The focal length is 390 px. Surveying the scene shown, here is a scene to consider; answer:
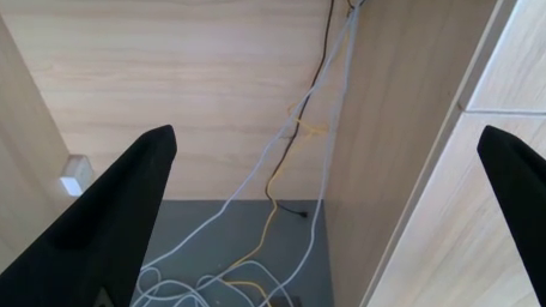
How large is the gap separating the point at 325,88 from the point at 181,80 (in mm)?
343

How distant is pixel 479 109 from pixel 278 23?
0.557 m

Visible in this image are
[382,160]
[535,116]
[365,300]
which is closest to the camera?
[535,116]

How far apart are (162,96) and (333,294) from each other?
0.687 metres

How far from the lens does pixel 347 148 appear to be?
913 mm

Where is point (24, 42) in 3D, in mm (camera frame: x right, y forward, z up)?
(-539, 925, 242)

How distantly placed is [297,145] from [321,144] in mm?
66

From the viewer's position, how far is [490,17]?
1.123 ft

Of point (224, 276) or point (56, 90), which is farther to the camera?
point (224, 276)

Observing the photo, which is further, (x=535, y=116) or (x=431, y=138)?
(x=431, y=138)

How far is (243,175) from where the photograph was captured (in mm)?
1216

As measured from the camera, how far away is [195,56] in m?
0.933

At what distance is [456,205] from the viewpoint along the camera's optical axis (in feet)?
1.693

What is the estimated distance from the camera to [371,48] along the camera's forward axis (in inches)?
28.62

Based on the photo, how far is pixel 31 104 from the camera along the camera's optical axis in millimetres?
988

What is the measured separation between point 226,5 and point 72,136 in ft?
1.911

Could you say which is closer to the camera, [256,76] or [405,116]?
[405,116]

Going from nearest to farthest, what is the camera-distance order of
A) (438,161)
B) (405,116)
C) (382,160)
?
(438,161) → (405,116) → (382,160)

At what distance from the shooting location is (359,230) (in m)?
0.801

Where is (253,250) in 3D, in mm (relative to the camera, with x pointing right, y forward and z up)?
(-54, 1181, -282)

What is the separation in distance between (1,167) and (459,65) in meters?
0.913

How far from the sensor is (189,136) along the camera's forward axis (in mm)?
1111

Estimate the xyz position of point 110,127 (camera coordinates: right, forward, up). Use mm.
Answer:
(-425, 1100, 66)
